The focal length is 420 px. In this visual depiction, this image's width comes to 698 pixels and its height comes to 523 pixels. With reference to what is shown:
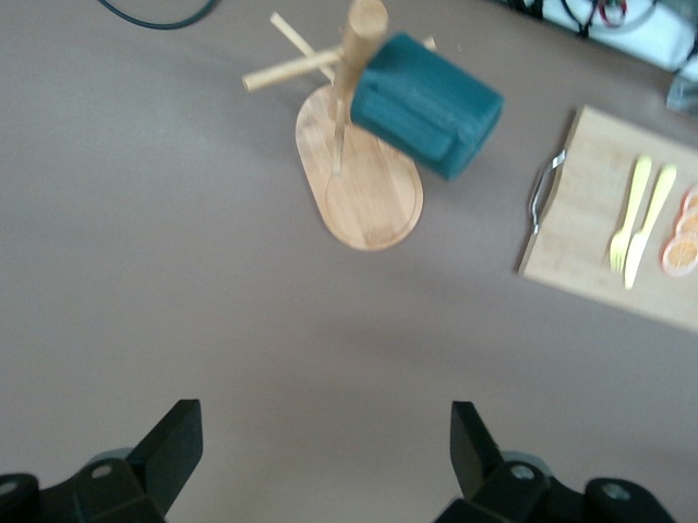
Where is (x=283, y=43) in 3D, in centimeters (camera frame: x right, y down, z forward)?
(-8.6, -27.7, 52.1)

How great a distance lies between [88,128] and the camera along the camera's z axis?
0.509 m

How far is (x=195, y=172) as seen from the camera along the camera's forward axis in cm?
53.2

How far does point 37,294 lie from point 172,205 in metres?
0.206

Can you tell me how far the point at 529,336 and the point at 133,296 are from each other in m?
0.553

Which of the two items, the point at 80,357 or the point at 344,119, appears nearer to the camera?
the point at 344,119

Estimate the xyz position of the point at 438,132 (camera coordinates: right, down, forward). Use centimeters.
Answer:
(6.2, -9.5, 30.0)

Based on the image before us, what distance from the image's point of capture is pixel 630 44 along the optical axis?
1.880 ft

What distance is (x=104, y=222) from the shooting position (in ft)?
1.731

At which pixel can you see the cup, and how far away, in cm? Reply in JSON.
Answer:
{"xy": [431, 105], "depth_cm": 29.6}

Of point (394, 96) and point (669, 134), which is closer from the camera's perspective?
point (394, 96)

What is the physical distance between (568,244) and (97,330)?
64.5cm

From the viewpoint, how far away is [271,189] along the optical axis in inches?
21.48

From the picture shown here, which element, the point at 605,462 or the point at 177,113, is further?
the point at 605,462

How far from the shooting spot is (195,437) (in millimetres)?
147

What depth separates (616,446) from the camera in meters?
0.665

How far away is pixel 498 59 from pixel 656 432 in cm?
62.4

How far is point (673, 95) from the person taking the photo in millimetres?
579
